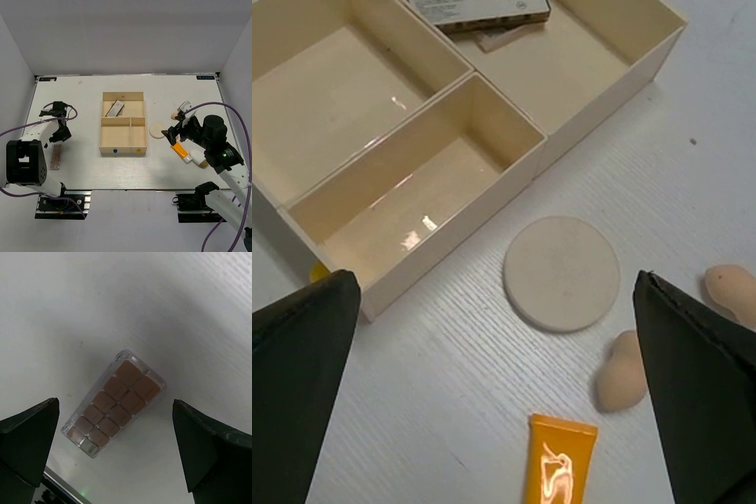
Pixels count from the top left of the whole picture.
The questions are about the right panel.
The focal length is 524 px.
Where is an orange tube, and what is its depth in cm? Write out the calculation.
Location: (555, 483)
Endpoints: (525, 475), (585, 480)
Size in pixels = √((585 - 525)² + (480 - 475)²) = 60 px
Real size ≈ 3.9 cm
Distance from the camera = focal length · real size / size in pixels = 524 · 3.9 / 60 = 34.1 cm
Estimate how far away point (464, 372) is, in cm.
36.5
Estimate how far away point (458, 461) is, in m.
0.342
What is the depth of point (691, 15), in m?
0.525
